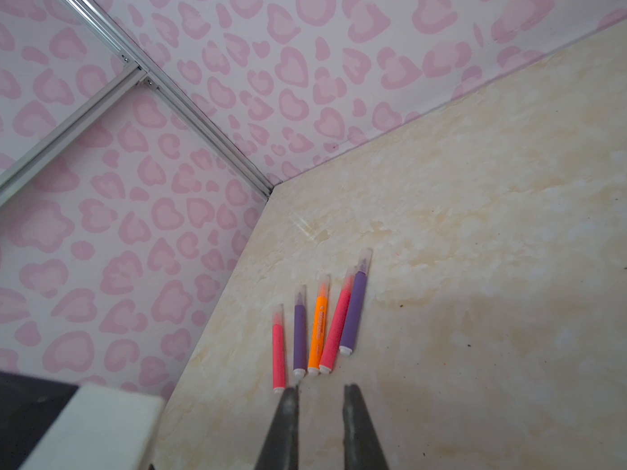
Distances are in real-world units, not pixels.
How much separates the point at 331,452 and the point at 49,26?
33.34 inches

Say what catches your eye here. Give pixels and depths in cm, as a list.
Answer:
- table [542,243]: 27.8 cm

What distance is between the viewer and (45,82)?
0.573 metres

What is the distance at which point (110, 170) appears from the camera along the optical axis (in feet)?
2.066

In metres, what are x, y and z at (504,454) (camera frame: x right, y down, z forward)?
(0.136, 0.146, 0.213)

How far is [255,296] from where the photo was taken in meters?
0.562

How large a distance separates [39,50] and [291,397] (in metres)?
0.795

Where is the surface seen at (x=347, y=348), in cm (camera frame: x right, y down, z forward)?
(3.9, 12.1, 34.2)

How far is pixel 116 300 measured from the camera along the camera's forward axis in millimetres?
603

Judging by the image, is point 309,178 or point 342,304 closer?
point 342,304

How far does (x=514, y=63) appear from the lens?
45.6cm

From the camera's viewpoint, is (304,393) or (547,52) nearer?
(304,393)

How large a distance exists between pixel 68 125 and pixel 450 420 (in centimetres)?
72.5

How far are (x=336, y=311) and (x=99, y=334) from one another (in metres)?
0.480

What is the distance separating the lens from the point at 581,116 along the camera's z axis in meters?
0.326

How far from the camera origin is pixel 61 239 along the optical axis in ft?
1.827

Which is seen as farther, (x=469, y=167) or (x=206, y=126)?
(x=206, y=126)

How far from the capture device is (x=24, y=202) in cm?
52.9
